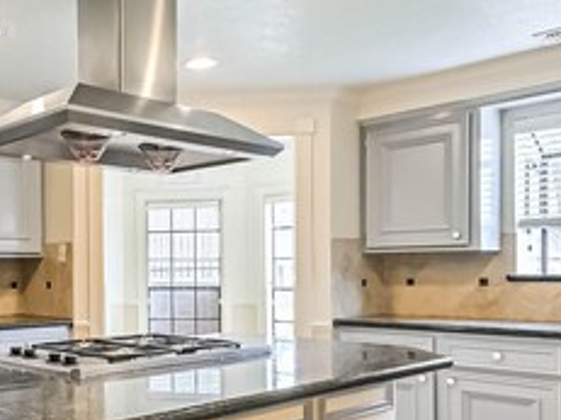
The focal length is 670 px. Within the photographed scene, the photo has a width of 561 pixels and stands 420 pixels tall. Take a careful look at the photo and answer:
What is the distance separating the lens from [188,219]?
5.54m

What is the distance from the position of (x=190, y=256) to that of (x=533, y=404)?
270cm

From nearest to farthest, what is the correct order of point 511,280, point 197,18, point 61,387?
point 61,387
point 197,18
point 511,280

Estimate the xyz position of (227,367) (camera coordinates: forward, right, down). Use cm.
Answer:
(229, -19, 54)

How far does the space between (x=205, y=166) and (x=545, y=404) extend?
6.75 feet

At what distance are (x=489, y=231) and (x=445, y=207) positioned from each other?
0.27 metres

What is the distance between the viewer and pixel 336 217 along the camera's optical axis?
4.45 metres

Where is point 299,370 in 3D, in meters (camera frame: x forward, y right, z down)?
(2.27, 0.05, 0.53)

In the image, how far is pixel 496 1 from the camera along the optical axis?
327 cm

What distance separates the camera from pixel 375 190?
4.62 m

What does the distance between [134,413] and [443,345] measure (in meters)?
2.78

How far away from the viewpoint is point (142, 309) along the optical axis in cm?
546

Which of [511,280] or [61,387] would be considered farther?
[511,280]

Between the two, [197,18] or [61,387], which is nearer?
[61,387]

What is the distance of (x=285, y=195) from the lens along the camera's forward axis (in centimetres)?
548

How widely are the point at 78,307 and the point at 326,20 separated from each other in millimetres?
2236

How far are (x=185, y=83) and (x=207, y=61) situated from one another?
44 centimetres

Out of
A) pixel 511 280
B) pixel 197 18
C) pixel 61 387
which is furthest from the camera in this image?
pixel 511 280

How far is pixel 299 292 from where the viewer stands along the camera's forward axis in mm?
4361

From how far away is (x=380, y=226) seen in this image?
458cm

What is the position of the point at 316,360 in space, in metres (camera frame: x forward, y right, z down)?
(2.52, 0.11, 0.55)

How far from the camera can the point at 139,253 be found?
5493 mm
